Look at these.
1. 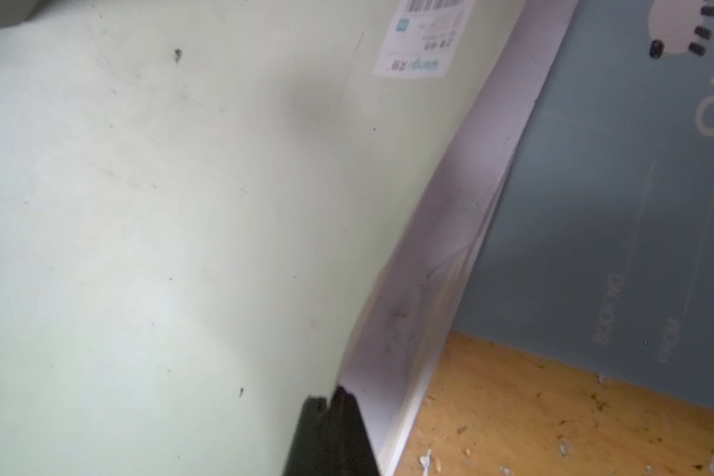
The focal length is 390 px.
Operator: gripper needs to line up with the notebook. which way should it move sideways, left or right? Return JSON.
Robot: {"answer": "right"}
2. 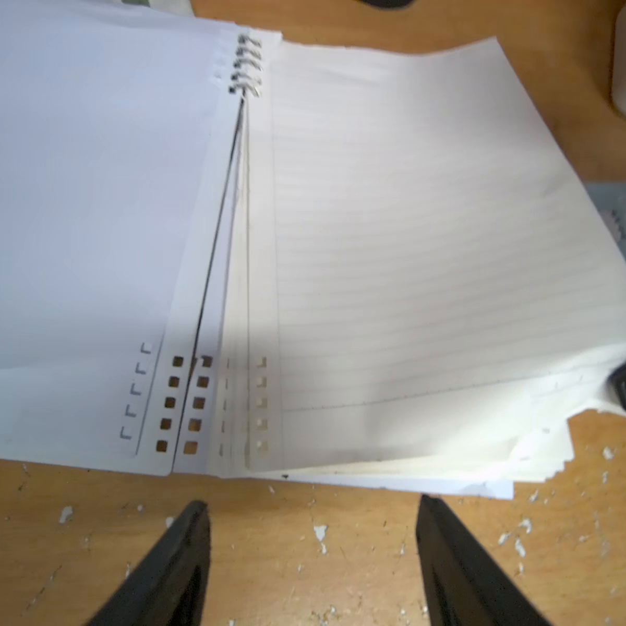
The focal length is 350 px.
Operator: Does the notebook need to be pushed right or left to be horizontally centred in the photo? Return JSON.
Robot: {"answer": "right"}
